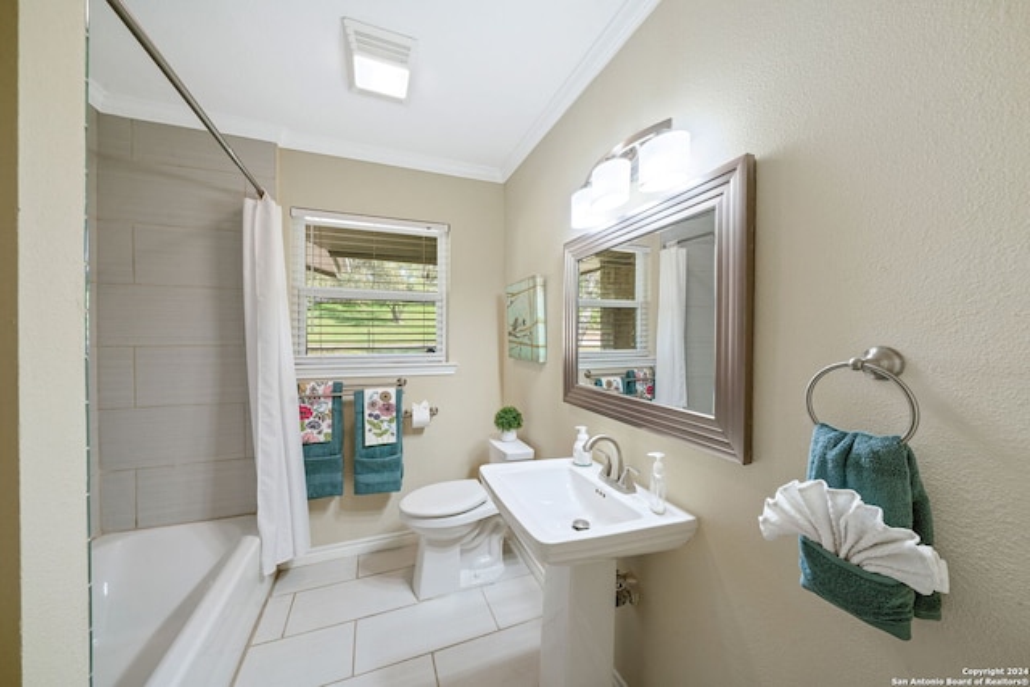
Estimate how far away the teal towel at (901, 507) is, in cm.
60.1
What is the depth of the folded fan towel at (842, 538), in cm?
59.1
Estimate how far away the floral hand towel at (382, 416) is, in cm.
211.7
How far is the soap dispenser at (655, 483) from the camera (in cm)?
110.9
